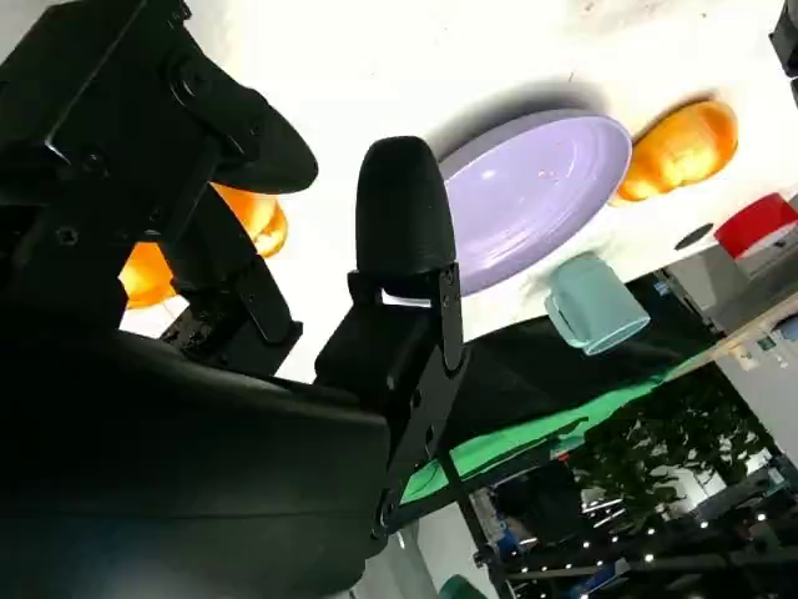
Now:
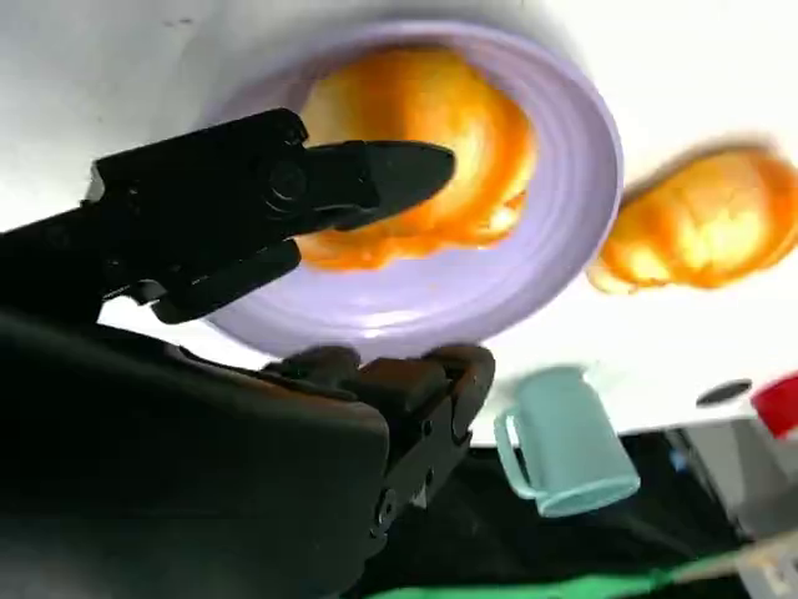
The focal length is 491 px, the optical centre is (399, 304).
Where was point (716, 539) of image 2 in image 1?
[697, 341]
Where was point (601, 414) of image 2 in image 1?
[616, 280]
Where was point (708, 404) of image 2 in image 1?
[684, 247]
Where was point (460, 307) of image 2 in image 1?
[526, 240]
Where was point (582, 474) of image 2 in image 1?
[613, 323]
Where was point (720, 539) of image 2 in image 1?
[700, 340]
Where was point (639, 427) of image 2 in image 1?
[634, 276]
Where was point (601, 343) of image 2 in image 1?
[609, 231]
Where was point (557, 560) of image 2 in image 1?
[582, 388]
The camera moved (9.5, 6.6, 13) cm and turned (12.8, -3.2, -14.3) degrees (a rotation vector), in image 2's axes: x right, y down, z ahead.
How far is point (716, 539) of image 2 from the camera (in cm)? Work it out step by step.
Match in image 1: (697, 341)
Lens distortion: small
Without the rotation = (697, 341) rotated by (-12.8, 3.2, 14.3) degrees = (721, 543)
Shift in x = 721 - 716 = 5 px, too small to triangulate
Depth ≈ 89.9 cm
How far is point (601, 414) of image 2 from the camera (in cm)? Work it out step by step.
Match in image 1: (616, 280)
Lens distortion: small
Without the rotation = (616, 280) rotated by (-12.8, 3.2, 14.3) degrees = (641, 452)
Shift in x = 641 - 601 = 40 px
Pixels from centre = 641 - 399 = 242 px
Depth = (focal length × move right - pixels from centre × move ahead) / shift = (491 × 9.5 - 242 × 13) / 40 = (4664.5 - 3146) / 40 = 1518.5 / 40 = 38.0 cm
